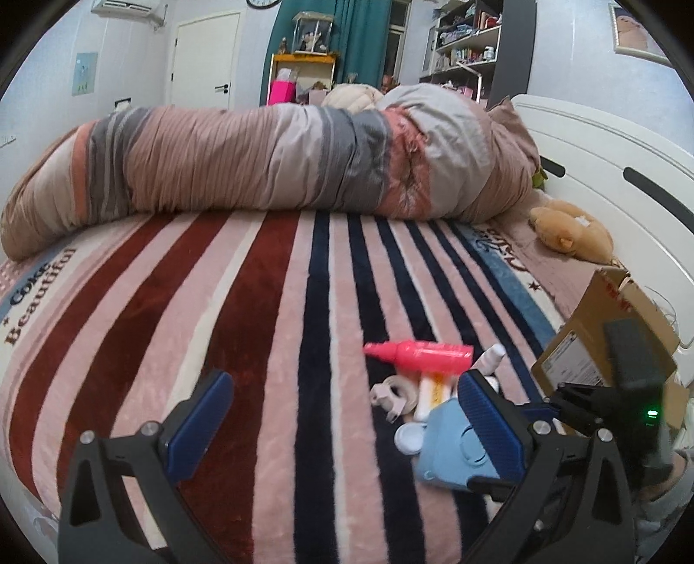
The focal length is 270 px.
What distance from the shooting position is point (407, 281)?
423 mm

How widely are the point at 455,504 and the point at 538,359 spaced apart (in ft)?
0.744

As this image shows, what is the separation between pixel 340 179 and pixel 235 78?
2868mm

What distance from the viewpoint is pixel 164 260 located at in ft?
1.187

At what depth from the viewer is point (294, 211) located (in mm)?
569

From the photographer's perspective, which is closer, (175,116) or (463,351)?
(463,351)

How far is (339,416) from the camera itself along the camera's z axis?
230mm

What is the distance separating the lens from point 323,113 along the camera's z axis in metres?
0.495

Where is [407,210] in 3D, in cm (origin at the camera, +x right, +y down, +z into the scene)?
(14.6, -19.6, 59.4)

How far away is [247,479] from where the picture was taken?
166 mm

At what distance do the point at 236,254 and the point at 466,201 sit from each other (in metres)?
0.538

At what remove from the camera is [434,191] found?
1.804 feet

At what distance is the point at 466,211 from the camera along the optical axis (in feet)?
2.068

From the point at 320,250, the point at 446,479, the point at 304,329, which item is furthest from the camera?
the point at 320,250

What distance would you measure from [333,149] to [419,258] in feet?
0.907

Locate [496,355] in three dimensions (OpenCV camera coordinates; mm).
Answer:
(161, 66, 247)

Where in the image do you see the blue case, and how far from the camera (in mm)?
[451, 451], 175 mm

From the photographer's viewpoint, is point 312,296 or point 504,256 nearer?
point 312,296
